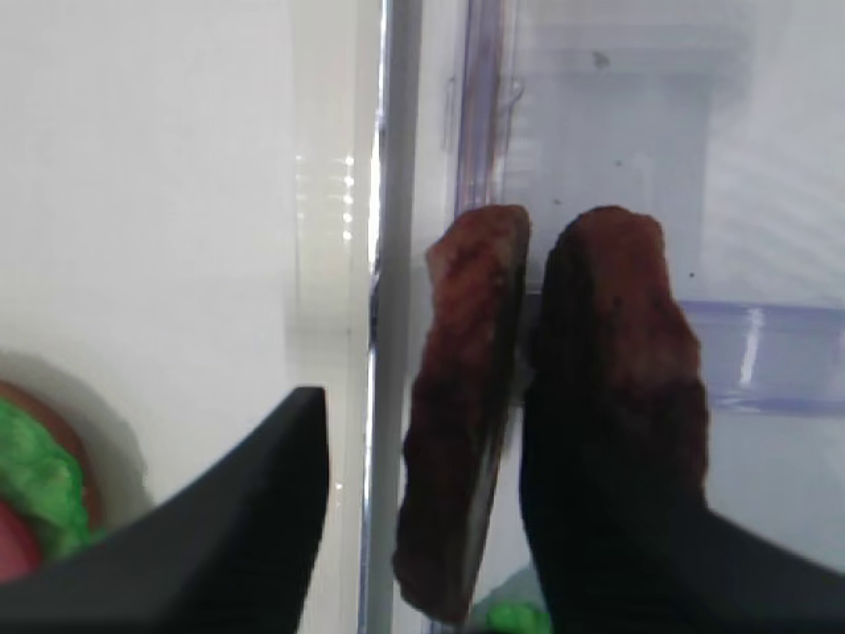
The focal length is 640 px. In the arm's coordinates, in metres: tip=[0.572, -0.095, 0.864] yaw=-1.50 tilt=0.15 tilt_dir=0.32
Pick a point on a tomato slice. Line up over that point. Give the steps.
Tomato slice: at (19, 544)
Where the gripper would land: (423, 428)
Gap right in the image ≈ -0.114 m
Gap up in the image ≈ -0.057 m
Image right, in the arm's axes = (cos(yaw), sin(yaw)) = (cos(-1.50), sin(-1.50)) = (0.071, -0.997)
Image up, in the arm's axes = (-sin(yaw), cos(yaw)) = (0.997, 0.071)
Move = gap right * image right + gap up * image up = -0.114 * (0.071, -0.997) + (-0.057) * (0.997, 0.071) = (-0.065, 0.110) m
Target = tip + move = (0.572, -0.095) + (-0.065, 0.110) = (0.507, 0.015) m
Distance to move = sqrt((-0.065)^2 + 0.110^2) = 0.128 m
Lined up to begin with (within 0.02 m)? 0.128 >= 0.02, so no
